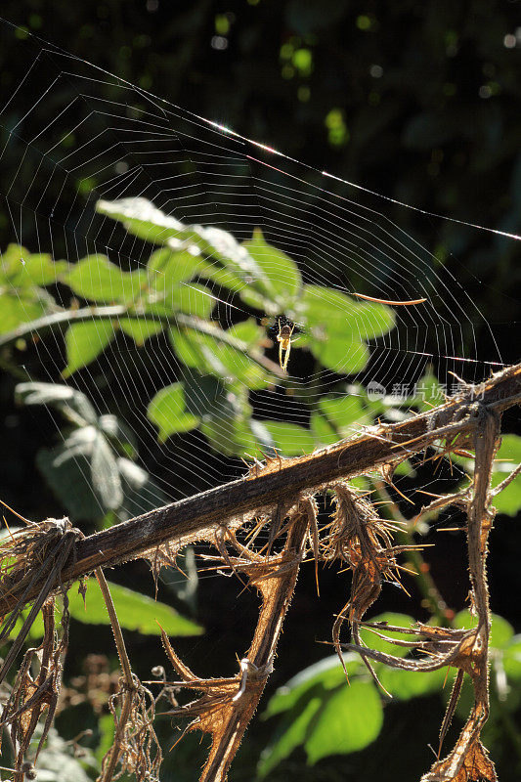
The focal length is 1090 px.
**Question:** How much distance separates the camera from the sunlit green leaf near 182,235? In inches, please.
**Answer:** Maybe 18.6 inches.

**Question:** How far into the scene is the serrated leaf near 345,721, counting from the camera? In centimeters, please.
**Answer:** 39.6 centimeters.

